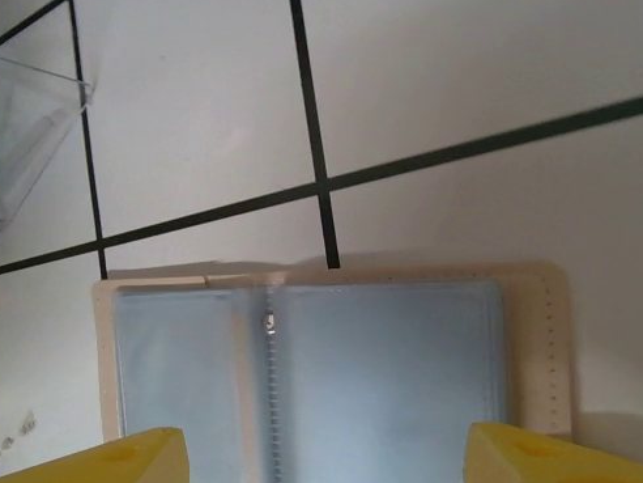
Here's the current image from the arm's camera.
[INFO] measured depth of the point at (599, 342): 11.1 cm
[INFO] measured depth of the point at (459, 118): 12.7 cm
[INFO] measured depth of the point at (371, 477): 13.0 cm
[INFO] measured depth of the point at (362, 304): 13.4 cm
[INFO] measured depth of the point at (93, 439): 19.9 cm
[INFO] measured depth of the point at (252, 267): 15.9 cm
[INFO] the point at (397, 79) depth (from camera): 13.5 cm
